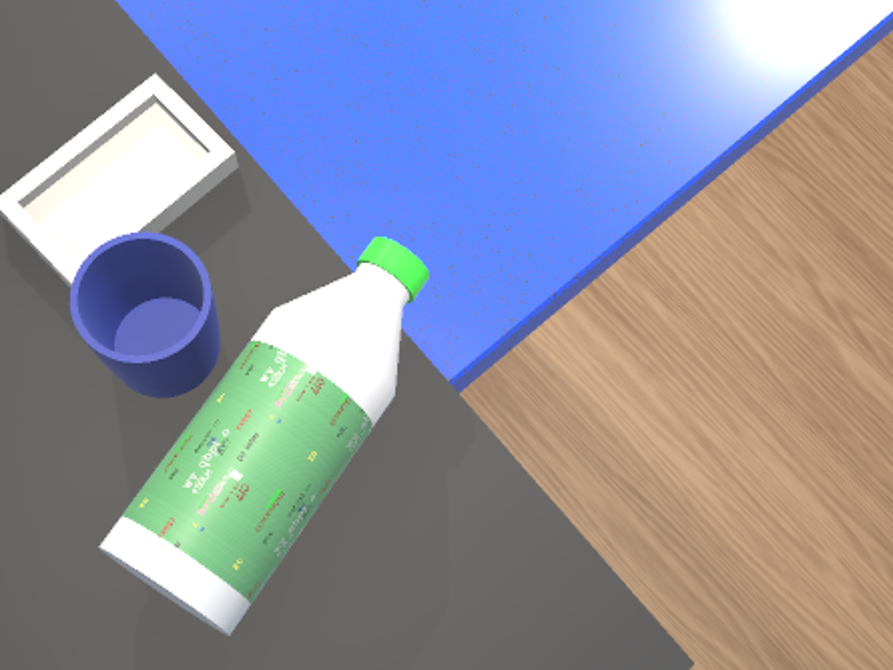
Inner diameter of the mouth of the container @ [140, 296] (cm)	5
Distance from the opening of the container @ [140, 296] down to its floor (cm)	6
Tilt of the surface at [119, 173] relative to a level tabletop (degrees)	0
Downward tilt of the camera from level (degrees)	70
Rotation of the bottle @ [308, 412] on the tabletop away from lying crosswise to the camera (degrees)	57
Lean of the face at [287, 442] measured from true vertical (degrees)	67
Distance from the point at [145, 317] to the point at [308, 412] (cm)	12
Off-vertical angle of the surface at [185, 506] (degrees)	79
